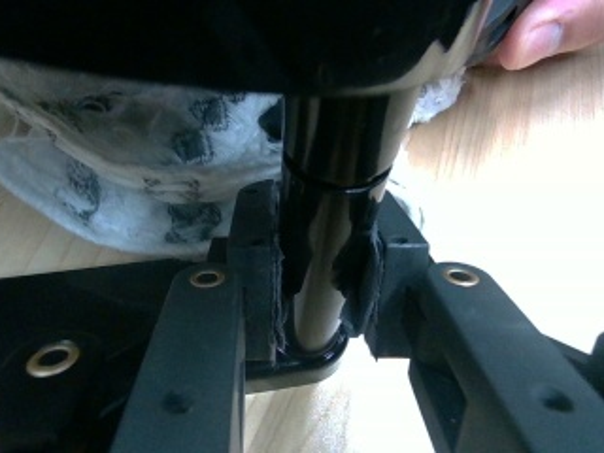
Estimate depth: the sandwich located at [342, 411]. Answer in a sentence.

There isn't a sandwich in this view.

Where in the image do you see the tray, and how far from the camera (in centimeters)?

The camera can't see the tray from here.

For this image, determine the depth of point [363, 167]. Answer in a sentence.

Point [363, 167] has a depth from the camera of 6.7 cm.

How far away from the viewer does the cloth located at [117, 180] sit? Answer in a sentence.

The cloth located at [117, 180] sits 11.9 cm from the camera.

